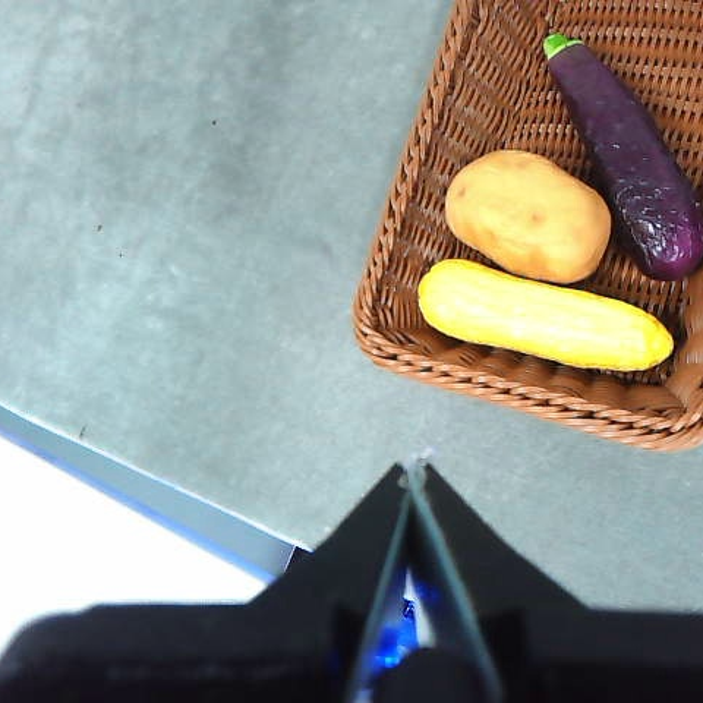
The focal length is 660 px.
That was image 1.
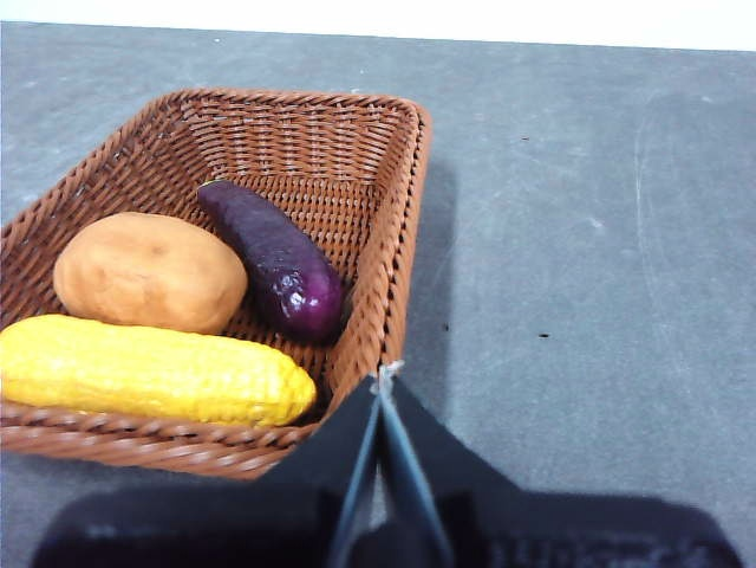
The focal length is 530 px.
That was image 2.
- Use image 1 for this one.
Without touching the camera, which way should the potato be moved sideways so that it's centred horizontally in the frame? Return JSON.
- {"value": "left"}
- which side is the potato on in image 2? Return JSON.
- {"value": "left"}
